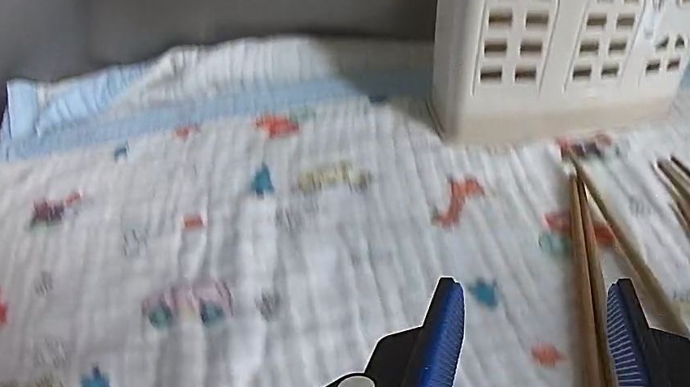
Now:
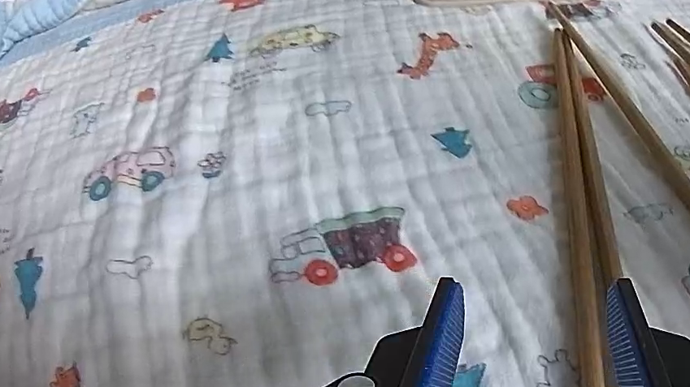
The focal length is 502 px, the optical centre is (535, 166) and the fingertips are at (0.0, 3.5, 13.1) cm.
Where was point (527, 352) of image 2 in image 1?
out of view
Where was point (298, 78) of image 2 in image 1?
[341, 222]
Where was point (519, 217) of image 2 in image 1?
[542, 364]
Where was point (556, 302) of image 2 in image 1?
out of view
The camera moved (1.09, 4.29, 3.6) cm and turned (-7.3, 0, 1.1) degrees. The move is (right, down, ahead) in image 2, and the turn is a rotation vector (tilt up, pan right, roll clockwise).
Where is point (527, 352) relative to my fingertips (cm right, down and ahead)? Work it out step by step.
In image 1: out of view, so can't triangulate
Estimated depth ≈ 15.7 cm
Right of the camera ≈ -0.2 cm
Down from the camera ≈ 6.1 cm
Offset = (right, down, depth) - fingertips = (-0.2, 6.1, 15.7) - (0.0, 3.5, 13.1) = (-0.2, 2.6, 2.6) cm
Would the fingertips close on that exact spot? no
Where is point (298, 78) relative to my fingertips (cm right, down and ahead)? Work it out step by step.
In image 1: (341, 222)
Lens distortion: too large to triangulate
Estimated depth ≈ 22.6 cm
Right of the camera ≈ -11.7 cm
Down from the camera ≈ -4.4 cm
Offset = (right, down, depth) - fingertips = (-11.7, -4.4, 22.6) - (0.0, 3.5, 13.1) = (-11.7, -7.9, 9.5) cm
Would the fingertips close on that exact spot? no
